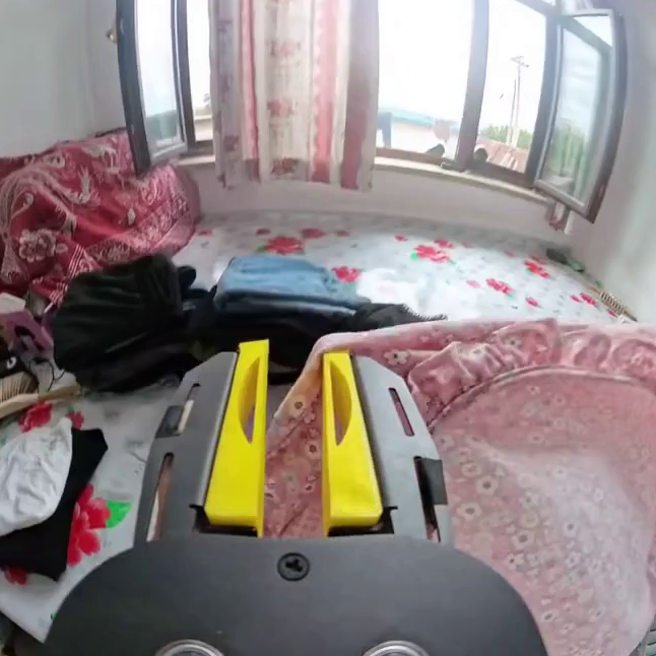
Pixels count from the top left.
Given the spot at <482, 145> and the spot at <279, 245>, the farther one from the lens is the spot at <482, 145>.
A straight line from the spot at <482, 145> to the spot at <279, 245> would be 1.45 m long.
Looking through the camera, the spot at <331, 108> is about 1.13 m away.
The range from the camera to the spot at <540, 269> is 1.39 m.
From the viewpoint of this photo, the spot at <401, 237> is 1.44 m away.
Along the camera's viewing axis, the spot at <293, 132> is 1.22 m out.
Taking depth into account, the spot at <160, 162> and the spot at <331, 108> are 0.86 m apart.
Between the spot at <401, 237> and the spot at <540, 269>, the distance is 0.85 m.
